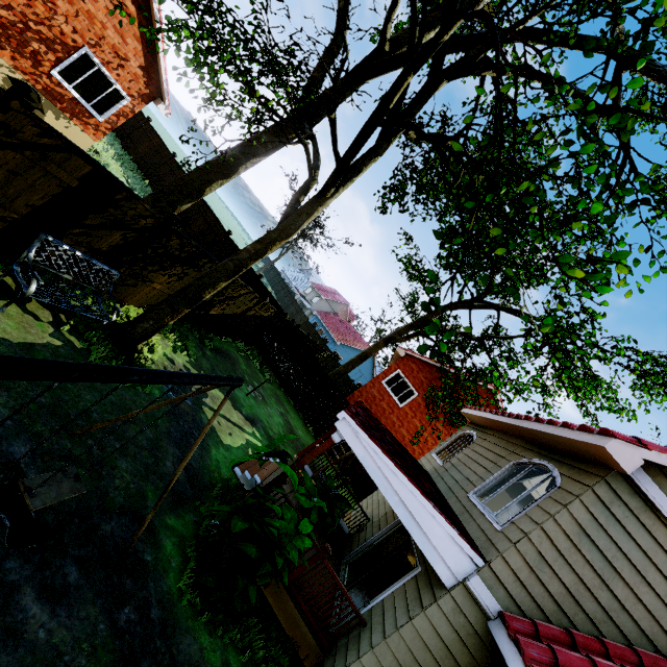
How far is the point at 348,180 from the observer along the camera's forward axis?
24.1 feet

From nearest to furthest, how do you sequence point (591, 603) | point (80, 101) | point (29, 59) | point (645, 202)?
point (645, 202), point (591, 603), point (29, 59), point (80, 101)

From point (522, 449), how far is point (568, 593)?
10.7 feet

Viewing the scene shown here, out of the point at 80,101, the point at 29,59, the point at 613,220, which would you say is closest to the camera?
the point at 613,220

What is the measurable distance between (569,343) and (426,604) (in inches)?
360

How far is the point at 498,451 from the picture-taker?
8.71m

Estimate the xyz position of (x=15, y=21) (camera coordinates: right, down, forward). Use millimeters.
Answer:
(-8838, -8665, 9258)

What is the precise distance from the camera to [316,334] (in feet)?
136

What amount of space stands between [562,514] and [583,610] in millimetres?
1331

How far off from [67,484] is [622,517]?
7437mm

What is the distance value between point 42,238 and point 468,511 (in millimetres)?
9235

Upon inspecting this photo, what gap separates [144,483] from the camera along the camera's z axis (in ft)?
17.2

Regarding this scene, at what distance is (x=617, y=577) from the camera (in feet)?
16.4

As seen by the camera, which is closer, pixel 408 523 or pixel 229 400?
pixel 408 523

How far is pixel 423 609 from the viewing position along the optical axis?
523cm

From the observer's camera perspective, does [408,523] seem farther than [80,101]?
No

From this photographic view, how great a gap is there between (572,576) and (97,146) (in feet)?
71.8

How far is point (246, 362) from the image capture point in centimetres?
1460

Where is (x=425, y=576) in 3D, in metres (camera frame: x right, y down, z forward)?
(1.65, 4.35, 5.96)

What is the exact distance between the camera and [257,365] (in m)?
15.5

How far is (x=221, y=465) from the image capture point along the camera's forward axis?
297 inches

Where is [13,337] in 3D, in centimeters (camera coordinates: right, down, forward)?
(-466, 5, 485)

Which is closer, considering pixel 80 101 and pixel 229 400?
pixel 229 400
